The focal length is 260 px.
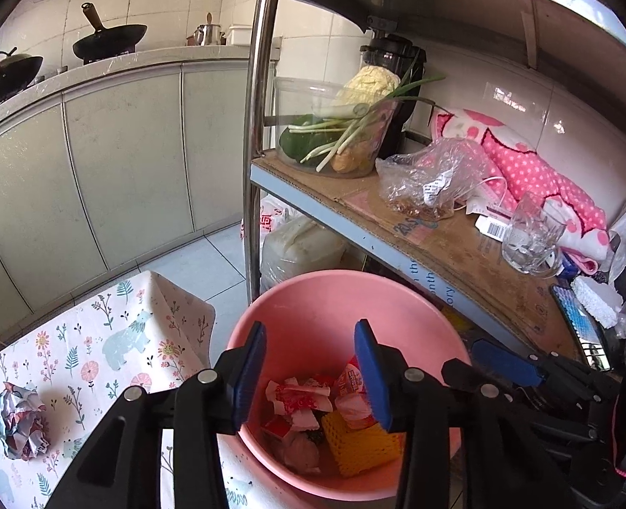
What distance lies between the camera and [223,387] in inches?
2.88

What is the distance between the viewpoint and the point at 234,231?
1.109 metres

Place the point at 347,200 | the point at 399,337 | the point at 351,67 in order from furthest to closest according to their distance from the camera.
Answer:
the point at 351,67 → the point at 347,200 → the point at 399,337

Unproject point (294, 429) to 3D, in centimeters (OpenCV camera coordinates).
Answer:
(-2.4, 21.9, 27.3)

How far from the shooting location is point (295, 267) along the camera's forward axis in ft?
1.643

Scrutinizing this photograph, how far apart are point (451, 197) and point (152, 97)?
0.829 m

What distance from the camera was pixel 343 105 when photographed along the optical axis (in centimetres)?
33.3

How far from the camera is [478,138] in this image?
16.11 inches

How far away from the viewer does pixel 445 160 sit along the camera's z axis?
0.900 ft

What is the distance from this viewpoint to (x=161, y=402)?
2.58 inches

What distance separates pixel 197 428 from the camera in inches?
2.02

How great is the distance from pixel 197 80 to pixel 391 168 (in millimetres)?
725

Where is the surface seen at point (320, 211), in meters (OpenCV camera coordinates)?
(0.012, -0.064, 0.384)

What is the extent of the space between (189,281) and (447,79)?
1.019 m

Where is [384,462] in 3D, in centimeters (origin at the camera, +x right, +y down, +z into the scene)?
(8.2, 23.5, 21.6)

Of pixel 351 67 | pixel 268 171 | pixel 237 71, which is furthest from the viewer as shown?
pixel 237 71

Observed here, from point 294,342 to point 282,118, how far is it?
342mm

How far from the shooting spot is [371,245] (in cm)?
34.2

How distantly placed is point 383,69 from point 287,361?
0.459 m

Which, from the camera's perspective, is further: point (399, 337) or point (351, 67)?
point (351, 67)

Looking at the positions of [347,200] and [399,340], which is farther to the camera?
[347,200]

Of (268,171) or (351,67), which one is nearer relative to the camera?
(268,171)

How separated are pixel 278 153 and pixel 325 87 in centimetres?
14.9
